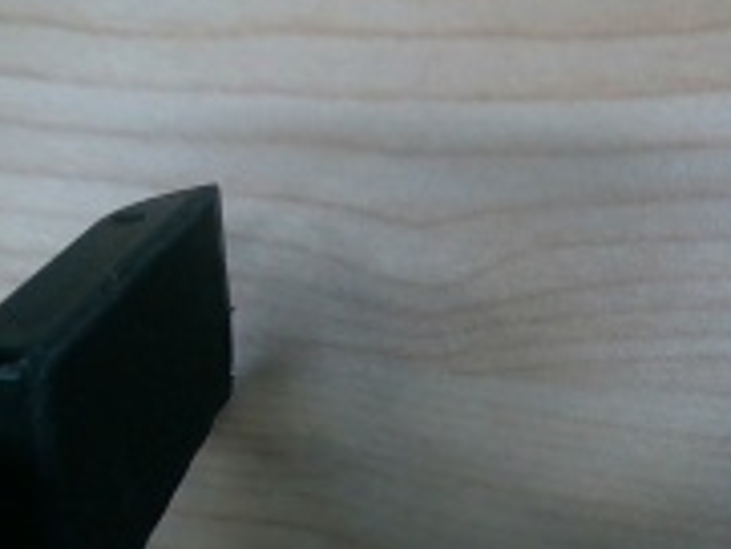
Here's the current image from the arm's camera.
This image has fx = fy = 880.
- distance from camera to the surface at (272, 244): 114 mm
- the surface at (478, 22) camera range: 124 mm
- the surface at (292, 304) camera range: 111 mm
